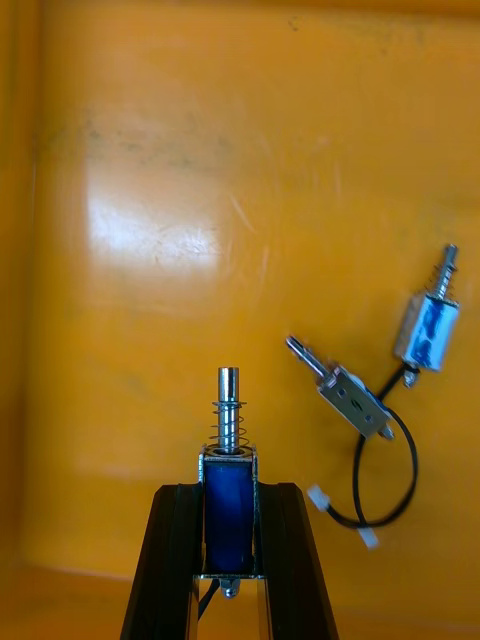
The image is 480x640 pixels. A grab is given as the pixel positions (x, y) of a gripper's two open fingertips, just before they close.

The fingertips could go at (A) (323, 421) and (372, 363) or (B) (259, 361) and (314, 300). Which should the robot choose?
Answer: A

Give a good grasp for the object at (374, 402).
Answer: [[319, 306], [380, 475]]

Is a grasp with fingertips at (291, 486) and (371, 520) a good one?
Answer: No

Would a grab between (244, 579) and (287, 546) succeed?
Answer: No

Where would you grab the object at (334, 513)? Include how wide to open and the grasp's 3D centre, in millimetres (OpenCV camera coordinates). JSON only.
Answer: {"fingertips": [[309, 521], [354, 485]], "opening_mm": 26, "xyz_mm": [46, 87, 176]}

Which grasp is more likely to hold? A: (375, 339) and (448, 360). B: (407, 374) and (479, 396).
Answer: A

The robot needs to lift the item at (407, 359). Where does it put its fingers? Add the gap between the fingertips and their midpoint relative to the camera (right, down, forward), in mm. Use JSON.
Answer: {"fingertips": [[383, 300], [467, 329]], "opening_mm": 38, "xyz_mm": [83, 2, 166]}

